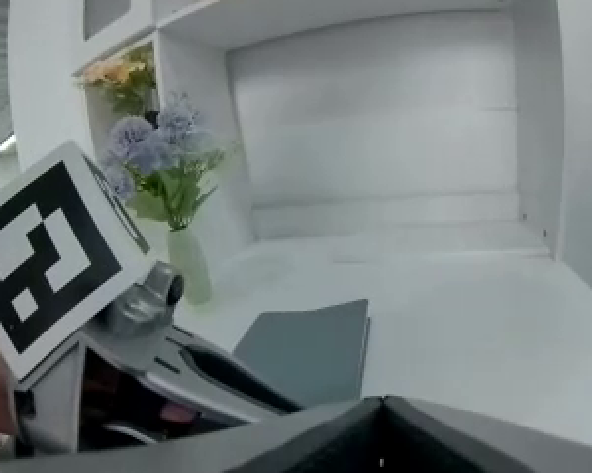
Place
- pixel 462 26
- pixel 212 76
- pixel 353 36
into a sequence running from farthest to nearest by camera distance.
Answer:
pixel 212 76 → pixel 353 36 → pixel 462 26

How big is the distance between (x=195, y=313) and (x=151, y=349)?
14.66 inches

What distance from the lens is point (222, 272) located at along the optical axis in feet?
2.16

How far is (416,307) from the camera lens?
36.4 cm

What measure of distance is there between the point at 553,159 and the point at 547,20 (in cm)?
23.6

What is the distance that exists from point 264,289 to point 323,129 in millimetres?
421

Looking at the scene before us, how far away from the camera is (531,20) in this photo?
366 millimetres

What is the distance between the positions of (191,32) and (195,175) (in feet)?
1.24

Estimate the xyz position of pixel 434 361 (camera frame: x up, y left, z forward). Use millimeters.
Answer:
(-129, -136, 265)

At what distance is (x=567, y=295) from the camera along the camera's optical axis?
28.7cm

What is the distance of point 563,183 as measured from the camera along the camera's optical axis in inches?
13.39

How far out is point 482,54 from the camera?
0.52 metres

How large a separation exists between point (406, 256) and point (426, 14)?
0.55m

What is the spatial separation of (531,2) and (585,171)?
0.41m

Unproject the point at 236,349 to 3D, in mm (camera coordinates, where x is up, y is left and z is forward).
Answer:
(-134, 75, 356)

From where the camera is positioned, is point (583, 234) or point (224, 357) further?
point (583, 234)

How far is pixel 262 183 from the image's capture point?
827 mm

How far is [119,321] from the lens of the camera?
0.418ft

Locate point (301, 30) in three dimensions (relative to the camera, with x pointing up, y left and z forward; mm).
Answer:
(497, 9, 663)

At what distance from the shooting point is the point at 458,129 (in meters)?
0.59

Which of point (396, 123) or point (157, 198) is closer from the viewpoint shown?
point (157, 198)

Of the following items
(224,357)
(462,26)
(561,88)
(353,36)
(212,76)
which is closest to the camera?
(224,357)

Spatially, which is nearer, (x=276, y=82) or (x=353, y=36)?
(x=353, y=36)
